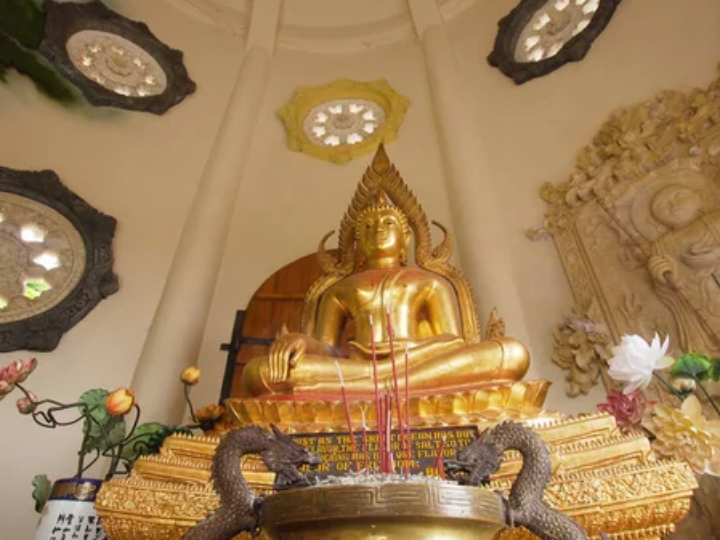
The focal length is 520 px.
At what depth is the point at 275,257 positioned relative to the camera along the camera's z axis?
4.12m

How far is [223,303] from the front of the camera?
3874 millimetres

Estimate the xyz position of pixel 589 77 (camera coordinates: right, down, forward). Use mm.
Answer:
(1837, -1540, 4078)

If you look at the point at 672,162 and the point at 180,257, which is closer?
the point at 672,162

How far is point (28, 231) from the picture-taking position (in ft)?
11.8

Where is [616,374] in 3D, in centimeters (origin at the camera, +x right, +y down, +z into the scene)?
(73, 30, 144)

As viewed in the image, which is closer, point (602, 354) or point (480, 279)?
point (602, 354)

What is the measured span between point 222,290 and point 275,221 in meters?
0.77

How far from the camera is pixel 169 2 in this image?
19.0 ft

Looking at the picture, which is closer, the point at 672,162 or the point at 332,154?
the point at 672,162

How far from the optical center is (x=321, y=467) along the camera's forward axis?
59.6 inches

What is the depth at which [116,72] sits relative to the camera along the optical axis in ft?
16.4

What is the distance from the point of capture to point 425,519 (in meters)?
0.69

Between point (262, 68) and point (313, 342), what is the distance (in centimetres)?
400

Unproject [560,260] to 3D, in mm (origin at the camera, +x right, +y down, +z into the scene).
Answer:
(1330, -63, 3386)

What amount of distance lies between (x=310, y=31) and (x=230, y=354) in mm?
4220

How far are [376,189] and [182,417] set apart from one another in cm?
187

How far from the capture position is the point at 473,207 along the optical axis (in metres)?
3.87

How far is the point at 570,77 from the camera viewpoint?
4238 millimetres

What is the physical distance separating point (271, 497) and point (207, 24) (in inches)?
240

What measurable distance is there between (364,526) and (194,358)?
2.98 metres

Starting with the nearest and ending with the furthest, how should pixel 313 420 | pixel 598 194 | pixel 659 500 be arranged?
pixel 659 500 → pixel 313 420 → pixel 598 194

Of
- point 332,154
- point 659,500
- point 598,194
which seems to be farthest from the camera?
point 332,154
